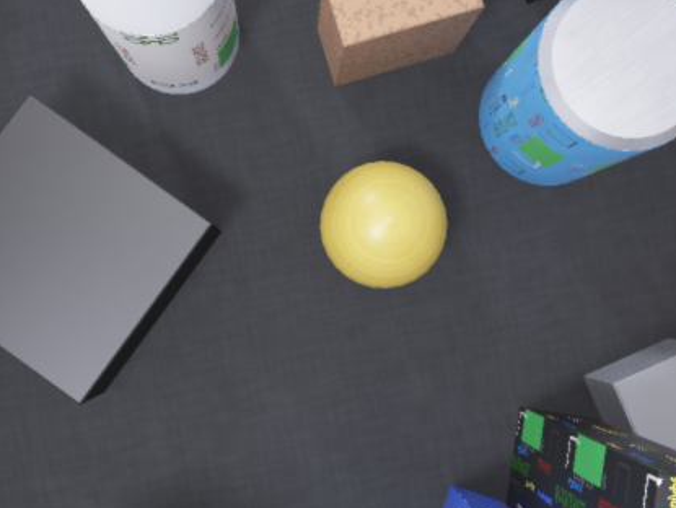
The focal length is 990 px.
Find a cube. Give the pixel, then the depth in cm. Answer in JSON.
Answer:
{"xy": [670, 398], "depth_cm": 43.3}

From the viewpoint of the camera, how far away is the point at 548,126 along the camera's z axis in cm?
37.8

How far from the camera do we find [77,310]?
1.345 feet

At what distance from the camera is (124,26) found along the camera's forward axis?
0.36 metres

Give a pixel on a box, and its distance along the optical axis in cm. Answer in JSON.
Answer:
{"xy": [59, 251], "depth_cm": 41.1}

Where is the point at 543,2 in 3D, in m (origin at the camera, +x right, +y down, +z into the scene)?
(0.101, -0.124, 0.484)

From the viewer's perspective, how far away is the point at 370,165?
1.433 ft

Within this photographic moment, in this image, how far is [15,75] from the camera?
470 mm

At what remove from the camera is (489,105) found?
0.45 m

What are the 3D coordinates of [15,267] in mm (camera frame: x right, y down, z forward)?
(-133, 6, 409)

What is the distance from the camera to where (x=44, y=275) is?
41.0cm

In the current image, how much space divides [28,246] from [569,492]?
23.6 centimetres

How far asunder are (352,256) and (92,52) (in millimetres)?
164

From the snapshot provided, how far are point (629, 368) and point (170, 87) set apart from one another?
0.24 m

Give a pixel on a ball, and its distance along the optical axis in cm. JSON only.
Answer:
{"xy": [383, 225], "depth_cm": 41.8}

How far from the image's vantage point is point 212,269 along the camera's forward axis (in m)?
0.47
